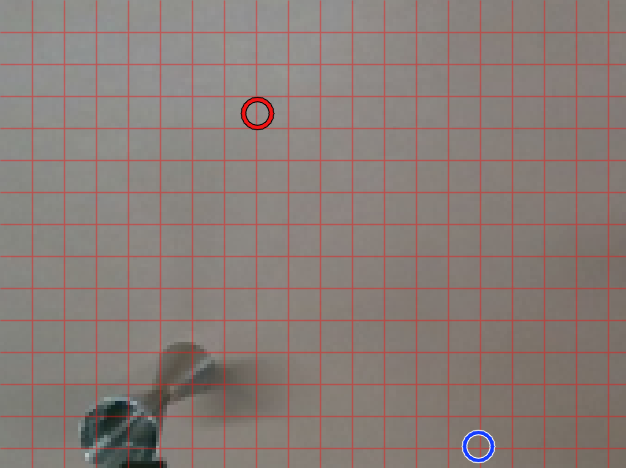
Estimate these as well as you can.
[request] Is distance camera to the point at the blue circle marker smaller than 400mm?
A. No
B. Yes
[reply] A
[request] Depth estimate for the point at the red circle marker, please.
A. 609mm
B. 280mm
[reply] A
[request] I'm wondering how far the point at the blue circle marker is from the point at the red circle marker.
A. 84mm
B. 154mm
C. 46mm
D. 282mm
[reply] D
